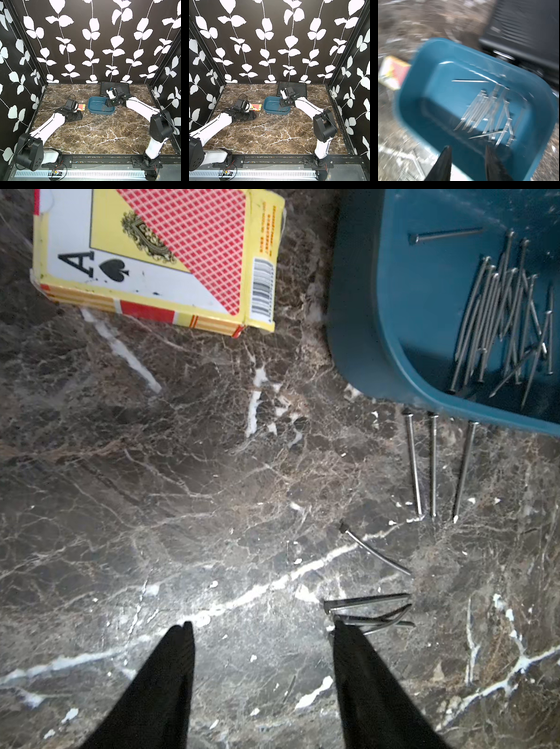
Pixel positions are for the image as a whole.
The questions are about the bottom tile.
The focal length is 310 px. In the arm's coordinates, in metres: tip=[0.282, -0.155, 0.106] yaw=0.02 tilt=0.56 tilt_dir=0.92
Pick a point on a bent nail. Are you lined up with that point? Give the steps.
Bent nail: pixel (372, 550)
Spot straight below the gripper: (208, 548)
Offset right in the picture ≈ 0.114 m
Offset up in the picture ≈ -0.013 m
Picture right, in the arm's axes = (cos(yaw), sin(yaw)) = (cos(0.02), sin(0.02)) = (1.000, 0.020)
Picture up, in the arm's axes = (-sin(yaw), cos(yaw)) = (-0.020, 1.000)
Move = offset right × picture right + offset up × picture up = 0.114 × (1.000, 0.020) + (-0.013) × (-0.020, 1.000) = (0.114, -0.011) m
Target = tip + move = (0.282, -0.155) + (0.114, -0.011) = (0.396, -0.166) m
Distance to move = √(0.114² + (-0.011)²) = 0.115 m
Lined up (within 0.02 m)? 0.115 ≥ 0.02, so no
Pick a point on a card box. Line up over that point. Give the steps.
Card box: pixel (159, 257)
Spot straight below the gripper: (208, 548)
Offset right in the picture ≈ -0.024 m
Offset up in the picture ≈ 0.137 m
Picture right, in the arm's axes = (cos(yaw), sin(yaw)) = (cos(0.02), sin(0.02)) = (1.000, 0.020)
Picture up, in the arm's axes = (-sin(yaw), cos(yaw)) = (-0.020, 1.000)
Move = offset right × picture right + offset up × picture up = -0.024 × (1.000, 0.020) + 0.137 × (-0.020, 1.000) = (-0.027, 0.137) m
Target = tip + move = (0.282, -0.155) + (-0.027, 0.137) = (0.255, -0.018) m
Distance to move = √((-0.027)² + 0.137²) = 0.140 m
Lined up to begin with (within 0.02 m)? 0.140 ≥ 0.02, so no
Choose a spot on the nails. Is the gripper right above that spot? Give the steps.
Nails: pixel (505, 311)
Spot straight below the gripper: (208, 548)
Offset right in the picture ≈ 0.232 m
Offset up in the picture ≈ 0.153 m
Picture right, in the arm's axes = (cos(yaw), sin(yaw)) = (cos(0.02), sin(0.02)) = (1.000, 0.020)
Picture up, in the arm's axes = (-sin(yaw), cos(yaw)) = (-0.020, 1.000)
Move = offset right × picture right + offset up × picture up = 0.232 × (1.000, 0.020) + 0.153 × (-0.020, 1.000) = (0.229, 0.158) m
Target = tip + move = (0.282, -0.155) + (0.229, 0.158) = (0.511, 0.003) m
Distance to move = √(0.229² + 0.158²) = 0.278 m
Lined up (within 0.02 m)? 0.278 ≥ 0.02, so no
